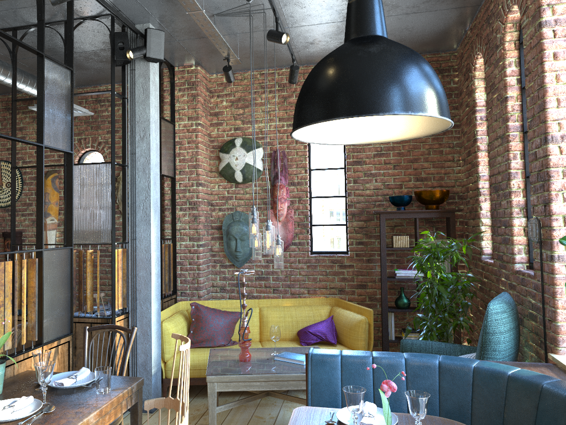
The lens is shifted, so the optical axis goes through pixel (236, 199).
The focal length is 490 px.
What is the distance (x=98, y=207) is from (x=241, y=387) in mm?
1811

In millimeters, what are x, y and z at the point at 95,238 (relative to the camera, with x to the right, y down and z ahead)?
(-1160, 319, 3999)

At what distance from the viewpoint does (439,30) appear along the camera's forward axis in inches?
178

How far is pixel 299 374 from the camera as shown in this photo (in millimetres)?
3442

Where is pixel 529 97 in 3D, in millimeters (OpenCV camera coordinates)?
(1773, -618, 2949)

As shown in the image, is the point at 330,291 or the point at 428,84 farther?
the point at 330,291

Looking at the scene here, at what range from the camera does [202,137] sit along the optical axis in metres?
5.37

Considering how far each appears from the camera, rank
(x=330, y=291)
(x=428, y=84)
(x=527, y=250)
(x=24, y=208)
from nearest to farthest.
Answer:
1. (x=428, y=84)
2. (x=527, y=250)
3. (x=330, y=291)
4. (x=24, y=208)

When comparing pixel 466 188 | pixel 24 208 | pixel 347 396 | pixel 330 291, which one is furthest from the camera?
pixel 24 208

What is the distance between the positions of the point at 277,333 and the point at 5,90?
15.4ft

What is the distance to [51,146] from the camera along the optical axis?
3.18 m

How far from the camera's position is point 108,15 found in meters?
4.04

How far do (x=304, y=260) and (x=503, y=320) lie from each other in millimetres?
2653

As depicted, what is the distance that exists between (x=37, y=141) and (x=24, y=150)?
3.47 m

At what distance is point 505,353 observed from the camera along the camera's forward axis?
2759mm

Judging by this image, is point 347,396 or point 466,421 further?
point 466,421

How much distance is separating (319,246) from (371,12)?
4.00m

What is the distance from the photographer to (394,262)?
5.09 meters

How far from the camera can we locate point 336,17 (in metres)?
4.20

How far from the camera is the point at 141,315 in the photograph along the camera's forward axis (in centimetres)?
413

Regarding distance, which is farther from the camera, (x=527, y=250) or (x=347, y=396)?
(x=527, y=250)

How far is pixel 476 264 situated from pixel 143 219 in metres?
3.02

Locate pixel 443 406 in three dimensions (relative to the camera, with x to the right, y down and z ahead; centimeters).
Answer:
(107, 106, 251)
